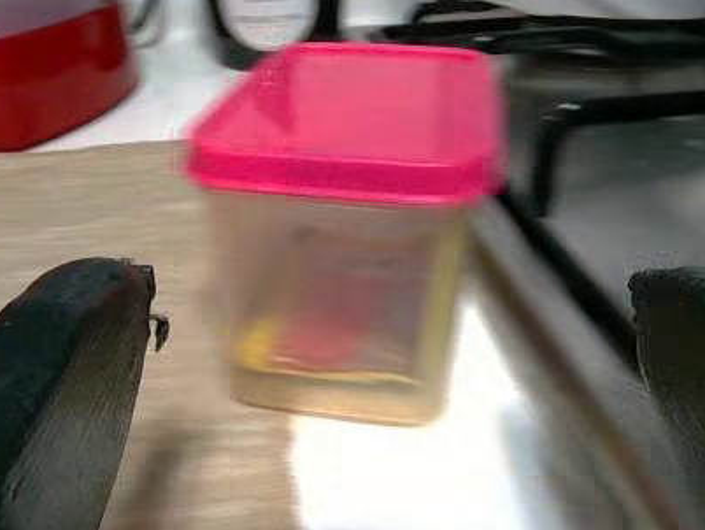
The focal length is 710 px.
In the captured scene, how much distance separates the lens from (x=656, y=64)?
1.143ft

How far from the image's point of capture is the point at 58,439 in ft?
0.223

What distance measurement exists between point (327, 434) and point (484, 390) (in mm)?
39

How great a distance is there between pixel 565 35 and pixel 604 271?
179 mm

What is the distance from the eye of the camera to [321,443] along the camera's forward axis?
156 millimetres

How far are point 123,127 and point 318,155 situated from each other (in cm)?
24.7

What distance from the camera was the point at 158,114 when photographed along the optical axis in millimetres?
367

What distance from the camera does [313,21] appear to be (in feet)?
1.365

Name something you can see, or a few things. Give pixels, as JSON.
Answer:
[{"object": "pink lid", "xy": [346, 127]}]

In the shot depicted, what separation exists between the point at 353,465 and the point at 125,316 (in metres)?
0.077

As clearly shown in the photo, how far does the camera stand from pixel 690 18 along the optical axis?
313mm

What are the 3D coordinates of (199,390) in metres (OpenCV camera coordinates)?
(-0.037, 0.029, 0.169)

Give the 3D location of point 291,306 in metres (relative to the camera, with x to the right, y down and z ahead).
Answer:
(-0.014, 0.009, 0.156)

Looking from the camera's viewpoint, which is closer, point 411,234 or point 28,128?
point 411,234

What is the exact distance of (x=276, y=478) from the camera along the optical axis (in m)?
0.146

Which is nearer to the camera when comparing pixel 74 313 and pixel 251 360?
pixel 74 313

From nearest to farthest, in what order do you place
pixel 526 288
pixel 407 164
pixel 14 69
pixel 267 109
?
1. pixel 407 164
2. pixel 267 109
3. pixel 526 288
4. pixel 14 69

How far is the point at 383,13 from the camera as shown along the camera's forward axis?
19.50 inches
